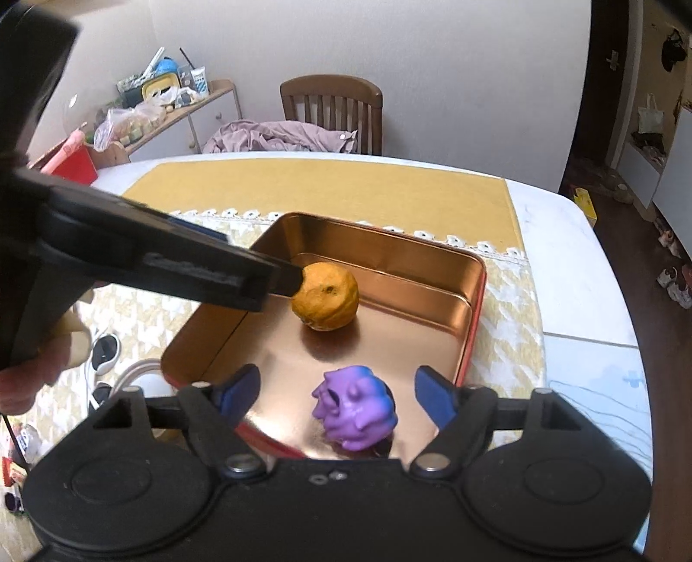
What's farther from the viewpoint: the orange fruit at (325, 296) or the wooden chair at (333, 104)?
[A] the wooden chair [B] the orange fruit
[A] the wooden chair
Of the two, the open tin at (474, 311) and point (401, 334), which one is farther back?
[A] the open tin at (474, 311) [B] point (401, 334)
[B] point (401, 334)
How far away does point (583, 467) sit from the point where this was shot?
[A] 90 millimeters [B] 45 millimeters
[B] 45 millimeters
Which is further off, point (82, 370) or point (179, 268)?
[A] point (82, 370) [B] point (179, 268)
[A] point (82, 370)
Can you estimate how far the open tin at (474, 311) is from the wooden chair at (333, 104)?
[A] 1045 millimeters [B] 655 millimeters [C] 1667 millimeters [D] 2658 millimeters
[A] 1045 millimeters
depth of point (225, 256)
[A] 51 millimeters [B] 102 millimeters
[B] 102 millimeters
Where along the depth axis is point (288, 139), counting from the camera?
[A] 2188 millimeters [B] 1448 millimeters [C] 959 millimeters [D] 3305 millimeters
[C] 959 millimeters
